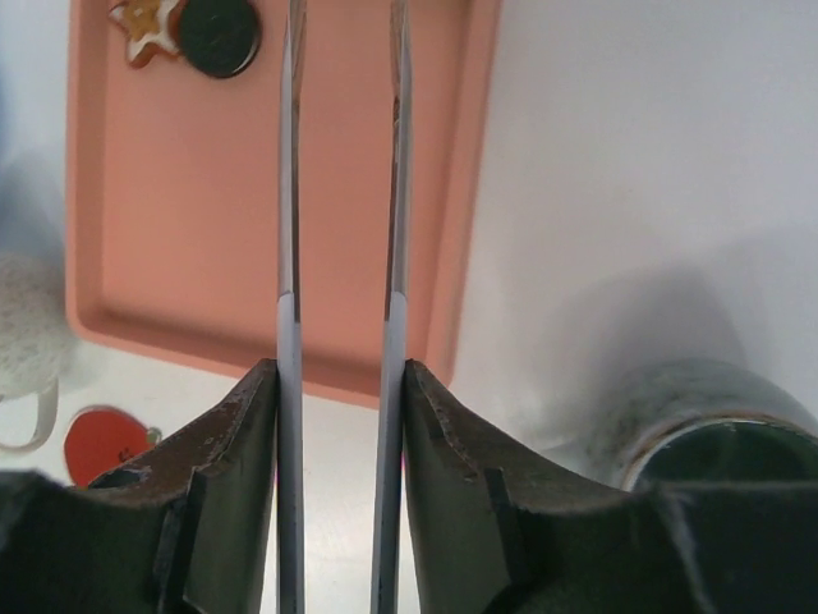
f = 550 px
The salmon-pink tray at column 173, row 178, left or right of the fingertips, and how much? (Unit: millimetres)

102 millimetres to the left

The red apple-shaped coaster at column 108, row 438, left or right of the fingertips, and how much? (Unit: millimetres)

163 millimetres to the left

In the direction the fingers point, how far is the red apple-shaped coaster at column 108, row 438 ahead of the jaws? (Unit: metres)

roughly 0.086 metres

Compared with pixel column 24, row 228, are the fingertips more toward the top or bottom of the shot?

bottom

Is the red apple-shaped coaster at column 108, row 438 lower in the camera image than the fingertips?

yes

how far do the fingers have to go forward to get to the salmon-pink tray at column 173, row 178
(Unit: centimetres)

roughly 18.3 centimetres

